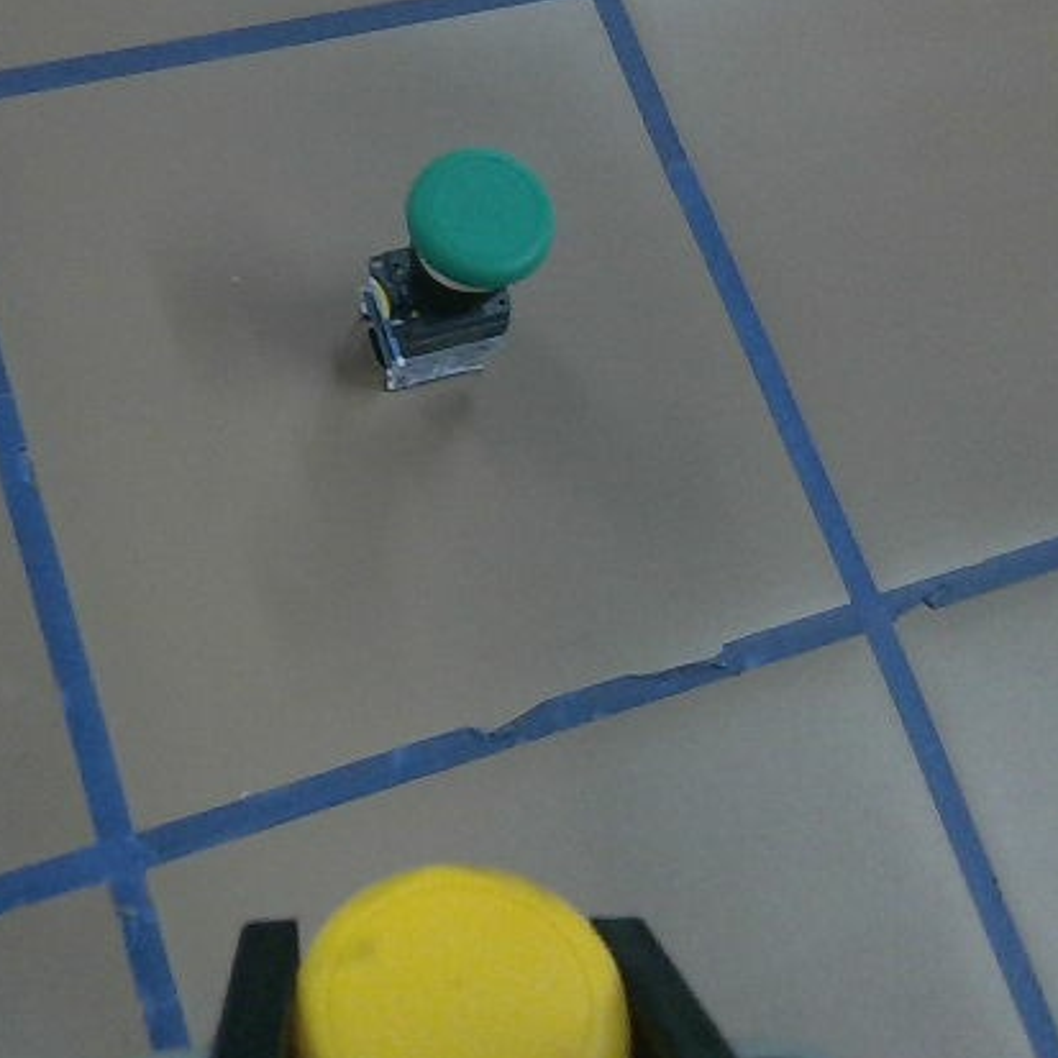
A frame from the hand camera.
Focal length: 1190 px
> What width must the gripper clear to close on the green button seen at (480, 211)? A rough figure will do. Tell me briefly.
Somewhere near 4 cm.
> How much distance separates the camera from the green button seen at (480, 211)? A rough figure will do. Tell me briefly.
30 cm or so.
